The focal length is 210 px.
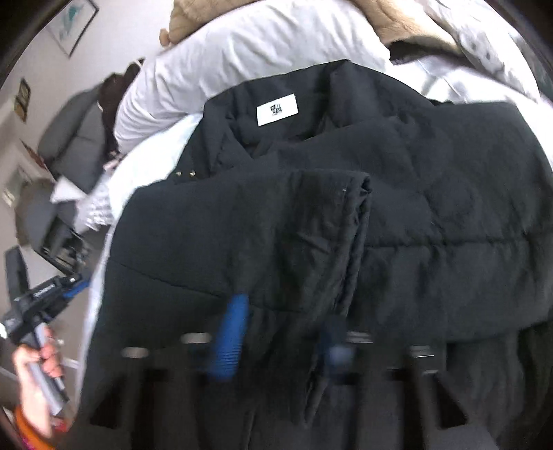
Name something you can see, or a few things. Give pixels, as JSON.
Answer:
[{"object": "grey sofa", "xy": [75, 138]}]

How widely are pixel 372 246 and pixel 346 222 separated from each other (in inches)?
1.05

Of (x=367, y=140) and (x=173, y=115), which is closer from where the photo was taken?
(x=367, y=140)

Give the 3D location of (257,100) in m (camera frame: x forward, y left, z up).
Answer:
(0.269, 0.031, 0.210)

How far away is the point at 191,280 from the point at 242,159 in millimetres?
178

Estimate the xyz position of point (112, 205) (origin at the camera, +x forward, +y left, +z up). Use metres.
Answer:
(0.469, 0.474, 0.104)

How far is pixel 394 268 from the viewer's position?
0.356ft

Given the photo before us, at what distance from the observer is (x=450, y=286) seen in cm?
8.8

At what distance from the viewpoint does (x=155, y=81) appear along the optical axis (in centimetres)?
34.9

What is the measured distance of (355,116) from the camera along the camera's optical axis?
7.23 inches

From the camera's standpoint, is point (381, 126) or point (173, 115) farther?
point (173, 115)

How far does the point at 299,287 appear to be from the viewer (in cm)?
11.0

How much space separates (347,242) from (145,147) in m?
0.589

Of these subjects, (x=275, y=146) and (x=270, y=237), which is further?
(x=275, y=146)

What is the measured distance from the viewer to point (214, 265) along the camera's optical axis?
0.435 feet

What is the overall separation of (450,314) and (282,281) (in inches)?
3.87

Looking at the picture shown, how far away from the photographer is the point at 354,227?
0.362ft

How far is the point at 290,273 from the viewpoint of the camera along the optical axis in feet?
0.379
